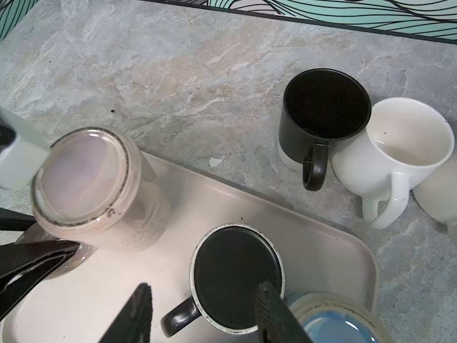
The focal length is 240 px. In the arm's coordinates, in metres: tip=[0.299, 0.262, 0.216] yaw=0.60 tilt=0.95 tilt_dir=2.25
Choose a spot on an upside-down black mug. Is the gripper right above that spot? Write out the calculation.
Upside-down black mug: at (236, 274)
Where the gripper would land: (216, 296)
Offset right in the image ≈ 0.017 m
Offset up in the image ≈ 0.016 m
Image right, in the arm's axes = (cos(yaw), sin(yaw)) = (cos(0.60), sin(0.60)) = (0.825, 0.565)
Image up, in the arm's axes = (-sin(yaw), cos(yaw)) = (-0.565, 0.825)
Move = offset right × image right + offset up × image up = 0.017 × (0.825, 0.565) + 0.016 × (-0.565, 0.825) = (0.005, 0.023) m
Target = tip + move = (0.299, 0.262) + (0.005, 0.023) = (0.304, 0.285) m
Length of the move = √(0.005² + 0.023²) = 0.024 m
Lined up (within 0.02 m)? 0.024 ≥ 0.02, so no
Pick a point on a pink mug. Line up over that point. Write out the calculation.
Pink mug: at (97, 186)
Where the gripper would land: (216, 296)
Offset right in the image ≈ -0.081 m
Offset up in the image ≈ 0.065 m
Image right, in the arm's axes = (cos(yaw), sin(yaw)) = (cos(0.60), sin(0.60)) = (0.825, 0.565)
Image up, in the arm's axes = (-sin(yaw), cos(yaw)) = (-0.565, 0.825)
Move = offset right × image right + offset up × image up = -0.081 × (0.825, 0.565) + 0.065 × (-0.565, 0.825) = (-0.104, 0.008) m
Target = tip + move = (0.299, 0.262) + (-0.104, 0.008) = (0.195, 0.270) m
Length of the move = √((-0.104)² + 0.008²) = 0.104 m
Lined up before the move (within 0.02 m)? 0.104 ≥ 0.02, so no
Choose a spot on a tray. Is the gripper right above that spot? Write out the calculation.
Tray: at (323, 245)
Where the gripper would land: (216, 296)
Offset right in the image ≈ 0.129 m
Offset up in the image ≈ 0.054 m
Image right, in the arm's axes = (cos(yaw), sin(yaw)) = (cos(0.60), sin(0.60)) = (0.825, 0.565)
Image up, in the arm's axes = (-sin(yaw), cos(yaw)) = (-0.565, 0.825)
Move = offset right × image right + offset up × image up = 0.129 × (0.825, 0.565) + 0.054 × (-0.565, 0.825) = (0.076, 0.117) m
Target = tip + move = (0.299, 0.262) + (0.076, 0.117) = (0.375, 0.379) m
Length of the move = √(0.076² + 0.117²) = 0.140 m
Lined up (within 0.02 m)? 0.140 ≥ 0.02, so no
